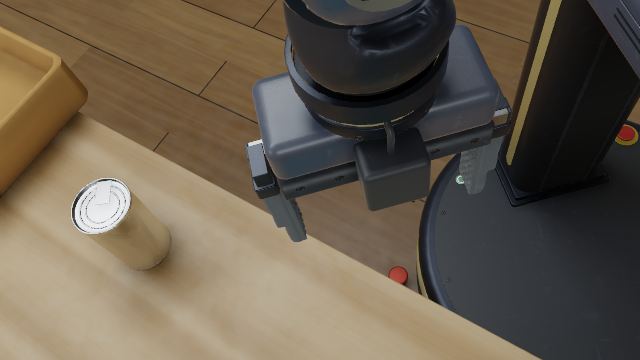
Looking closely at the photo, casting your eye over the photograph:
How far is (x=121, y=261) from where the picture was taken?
59.5 centimetres

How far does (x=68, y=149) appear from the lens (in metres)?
0.676

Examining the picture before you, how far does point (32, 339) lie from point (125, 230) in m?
0.169

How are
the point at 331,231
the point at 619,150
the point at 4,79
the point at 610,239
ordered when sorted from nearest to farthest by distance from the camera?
the point at 4,79 < the point at 610,239 < the point at 619,150 < the point at 331,231

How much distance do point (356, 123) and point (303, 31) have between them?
0.043 meters

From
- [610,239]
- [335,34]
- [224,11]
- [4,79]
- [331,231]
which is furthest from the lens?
[224,11]

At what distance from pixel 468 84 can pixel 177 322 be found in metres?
0.408

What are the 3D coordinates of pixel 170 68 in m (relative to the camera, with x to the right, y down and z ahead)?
(-0.447, -0.333, 1.683)

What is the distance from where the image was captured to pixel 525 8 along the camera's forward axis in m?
1.594

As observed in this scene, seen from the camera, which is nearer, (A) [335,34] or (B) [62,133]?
(A) [335,34]

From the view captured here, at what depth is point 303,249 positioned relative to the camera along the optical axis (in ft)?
1.875

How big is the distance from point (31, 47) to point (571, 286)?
2.950ft

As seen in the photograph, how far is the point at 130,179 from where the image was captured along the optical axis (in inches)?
25.29

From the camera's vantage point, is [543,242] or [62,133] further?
[543,242]

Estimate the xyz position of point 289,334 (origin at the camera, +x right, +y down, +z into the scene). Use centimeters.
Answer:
(-2.9, 14.6, 53.3)

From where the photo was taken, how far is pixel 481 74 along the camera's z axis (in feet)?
0.842

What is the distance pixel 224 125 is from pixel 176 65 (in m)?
0.285

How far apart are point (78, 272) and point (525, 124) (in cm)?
68.5

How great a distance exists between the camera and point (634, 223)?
1.004 metres

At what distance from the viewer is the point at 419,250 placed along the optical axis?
3.465ft

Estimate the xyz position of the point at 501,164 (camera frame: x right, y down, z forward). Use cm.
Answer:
(34.7, -3.0, 107.5)

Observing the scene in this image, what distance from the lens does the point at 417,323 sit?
52.1cm

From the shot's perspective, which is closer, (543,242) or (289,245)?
(289,245)
